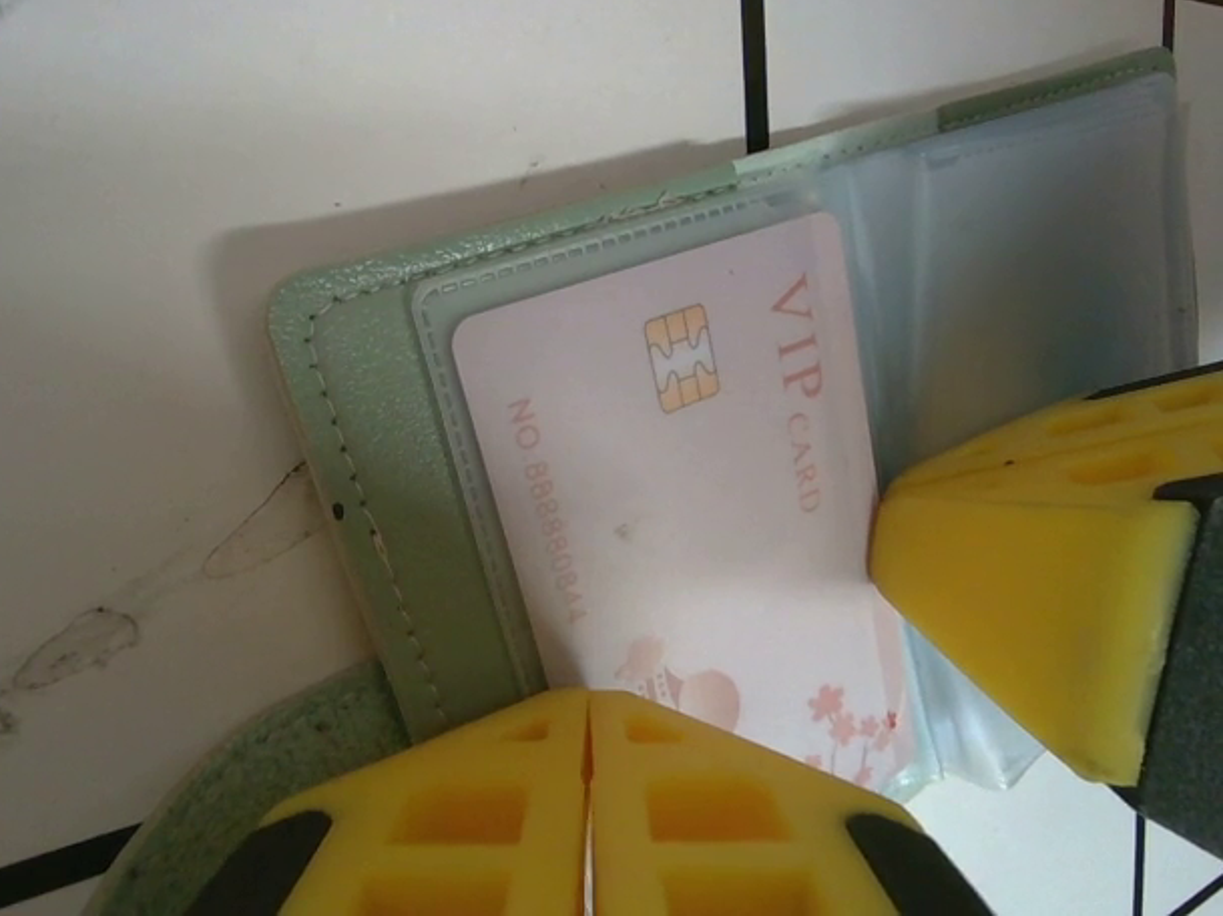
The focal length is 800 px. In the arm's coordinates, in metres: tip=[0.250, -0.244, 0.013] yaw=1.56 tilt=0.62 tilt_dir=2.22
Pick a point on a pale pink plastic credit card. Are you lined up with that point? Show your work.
Pale pink plastic credit card: pixel (681, 495)
Where the gripper would land if it went straight down: (584, 724)
Offset right in the image ≈ 0.014 m
Offset up in the image ≈ 0.026 m
Image right, in the arm's axes = (cos(yaw), sin(yaw)) = (cos(1.56), sin(1.56)) = (0.011, 1.000)
Image up, in the arm's axes = (-sin(yaw), cos(yaw)) = (-1.000, 0.011)
Move = offset right · image right + offset up · image up = 0.014 · (0.011, 1.000) + 0.026 · (-1.000, 0.011) = (-0.026, 0.014) m
Goal = tip + move = (0.250, -0.244) + (-0.026, 0.014) = (0.224, -0.230) m
Distance to move = √((-0.026)² + 0.014²) = 0.030 m
Lined up (within 0.02 m)? 0.030 ≥ 0.02, so no
